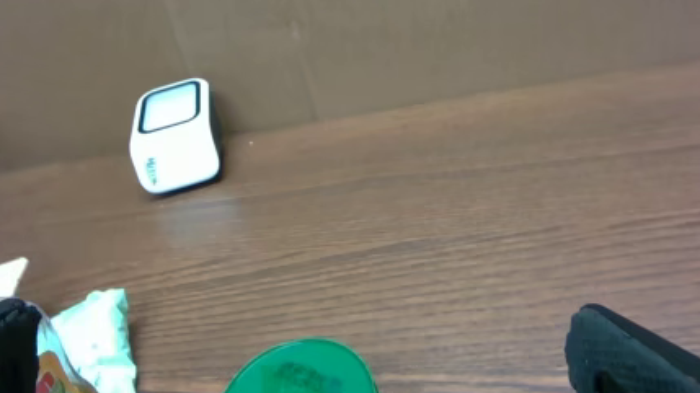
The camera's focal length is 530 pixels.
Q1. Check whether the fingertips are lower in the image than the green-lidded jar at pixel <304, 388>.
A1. no

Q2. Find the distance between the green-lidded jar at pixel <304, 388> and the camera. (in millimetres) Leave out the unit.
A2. 209

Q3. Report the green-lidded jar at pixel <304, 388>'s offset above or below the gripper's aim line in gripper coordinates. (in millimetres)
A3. down 108

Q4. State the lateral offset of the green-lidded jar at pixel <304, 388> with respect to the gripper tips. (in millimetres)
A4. left 5

